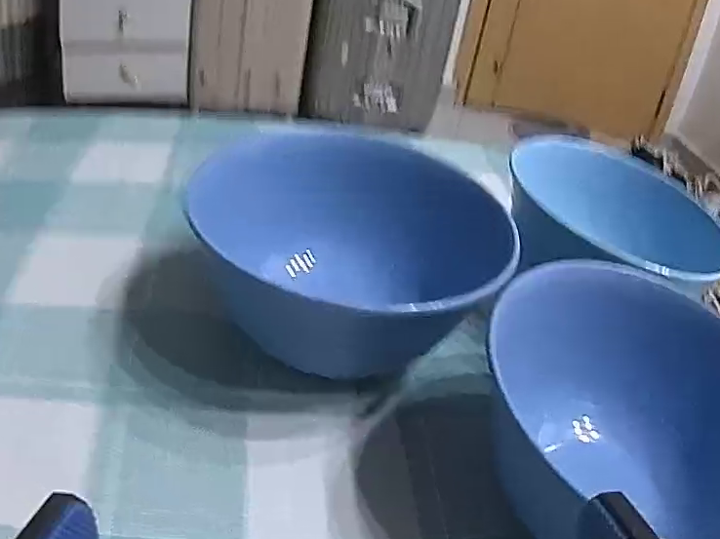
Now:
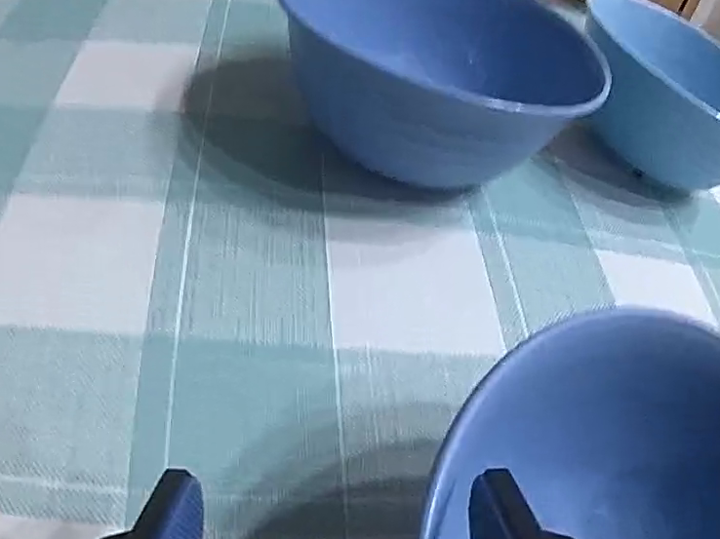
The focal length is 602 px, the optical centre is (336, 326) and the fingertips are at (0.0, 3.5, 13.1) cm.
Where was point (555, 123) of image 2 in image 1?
[457, 315]
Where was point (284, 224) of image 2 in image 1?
[208, 425]
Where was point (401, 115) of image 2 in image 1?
[305, 323]
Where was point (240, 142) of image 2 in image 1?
[173, 340]
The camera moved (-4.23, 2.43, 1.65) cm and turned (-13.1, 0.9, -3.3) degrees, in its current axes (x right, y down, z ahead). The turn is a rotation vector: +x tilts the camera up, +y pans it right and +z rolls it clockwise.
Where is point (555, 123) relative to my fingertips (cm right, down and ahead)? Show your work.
Same point in image 1: (457, 315)
Lens distortion: too large to triangulate
Depth ≈ 22.3 cm
Right of the camera ≈ 8.9 cm
Down from the camera ≈ -8.2 cm
Offset = (right, down, depth) - fingertips = (8.9, -8.2, 22.3) - (0.0, 3.5, 13.1) = (8.9, -11.7, 9.2) cm
Between the fingers? no
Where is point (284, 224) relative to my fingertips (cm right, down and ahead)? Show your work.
Same point in image 1: (208, 425)
Lens distortion: small
Corrected for the turn = (208, 425) rotated by (13.1, -0.9, 3.3) degrees = (198, 279)
Disparity in x = 198 - 284 = -86 px
Pixels from centre = 198 - 336 = -138 px
Depth = (focal length * move right - pixels from centre * move ahead) / disparity = (602 * (-4.23) - (-138) * 1.65) / (-86) = (-2546.46 - (-227.7)) / (-86) = -2318.76 / (-86) = 27.0 cm
Right of the camera = (x - centre x) * depth / focal length = (284 - 336) * 27.0 / 602 = -2.3 cm
Down from the camera = (y - centre y) * depth / focal length = (224 - 326) * 27.0 / 602 = -4.6 cm
Offset = (right, down, depth) - fingertips = (-2.3, -4.6, 27.0) - (0.0, 3.5, 13.1) = (-2.3, -8.1, 13.9) cm
Between the fingers? no
